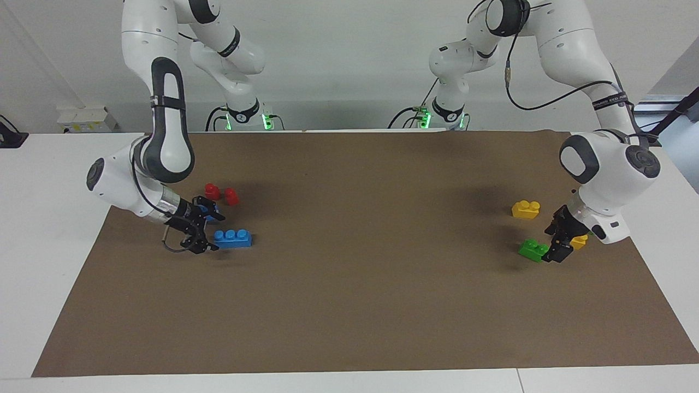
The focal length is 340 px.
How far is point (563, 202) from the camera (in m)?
1.08
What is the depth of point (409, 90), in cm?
186.8
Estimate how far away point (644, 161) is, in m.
0.63
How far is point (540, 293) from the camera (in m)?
0.90
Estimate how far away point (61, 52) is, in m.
1.59
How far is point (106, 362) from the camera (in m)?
0.79
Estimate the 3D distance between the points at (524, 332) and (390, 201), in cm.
50.4
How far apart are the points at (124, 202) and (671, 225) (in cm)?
152.5
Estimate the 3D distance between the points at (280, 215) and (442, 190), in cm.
52.7
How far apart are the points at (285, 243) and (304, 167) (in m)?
0.29
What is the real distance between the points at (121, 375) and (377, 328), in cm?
60.3
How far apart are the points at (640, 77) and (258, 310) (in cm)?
233.3
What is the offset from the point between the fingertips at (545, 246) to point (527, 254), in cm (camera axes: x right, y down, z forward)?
-2.2, 2.9, 5.0
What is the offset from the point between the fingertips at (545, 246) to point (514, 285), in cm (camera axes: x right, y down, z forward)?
-8.0, 10.6, 0.7
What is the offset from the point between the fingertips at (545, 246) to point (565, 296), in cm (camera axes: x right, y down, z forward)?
5.1, 13.3, -0.3
